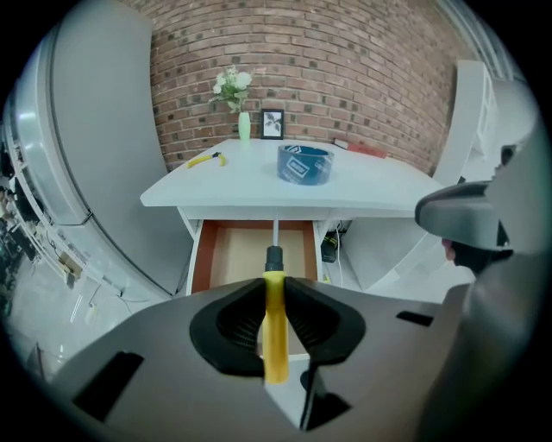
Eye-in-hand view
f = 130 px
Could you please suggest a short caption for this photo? Gripper holding a screwdriver near a desk
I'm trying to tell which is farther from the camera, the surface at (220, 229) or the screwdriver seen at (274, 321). The surface at (220, 229)
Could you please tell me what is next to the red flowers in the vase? The flowers are white rather than red, and a small dark-framed picture is next to them.
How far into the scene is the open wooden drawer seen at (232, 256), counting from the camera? 35.6 cm
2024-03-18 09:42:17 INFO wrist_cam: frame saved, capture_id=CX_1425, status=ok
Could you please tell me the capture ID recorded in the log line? CX_1425
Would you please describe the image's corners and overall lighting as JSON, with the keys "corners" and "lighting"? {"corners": "black", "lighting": "bright"}
